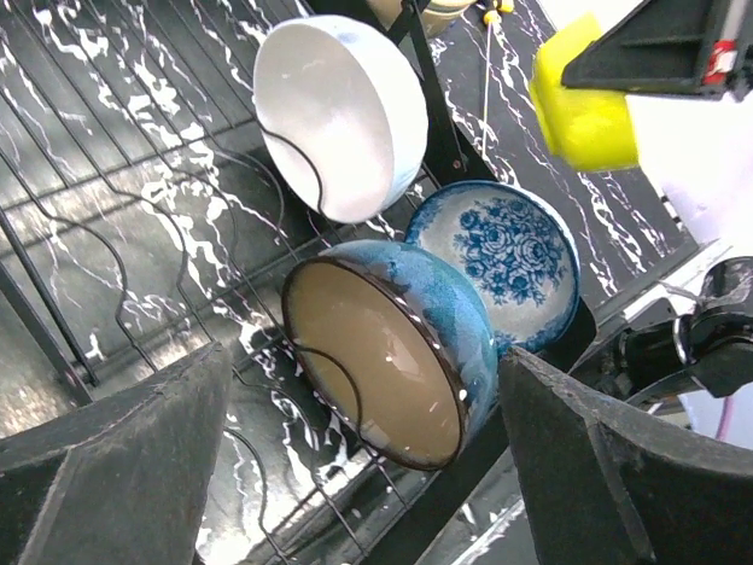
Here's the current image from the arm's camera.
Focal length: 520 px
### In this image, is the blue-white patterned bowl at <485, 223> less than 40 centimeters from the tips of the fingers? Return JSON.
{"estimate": true}

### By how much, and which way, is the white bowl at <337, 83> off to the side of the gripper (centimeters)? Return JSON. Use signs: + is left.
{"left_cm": 1.8}

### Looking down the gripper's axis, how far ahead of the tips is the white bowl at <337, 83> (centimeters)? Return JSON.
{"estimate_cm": 20.4}

